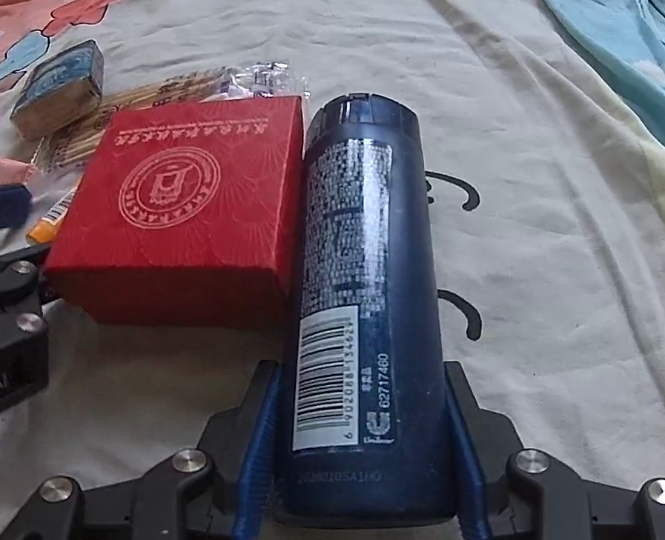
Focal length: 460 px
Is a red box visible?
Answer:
yep
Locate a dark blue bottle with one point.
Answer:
(362, 289)
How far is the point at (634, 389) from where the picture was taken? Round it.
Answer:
around 12 cm
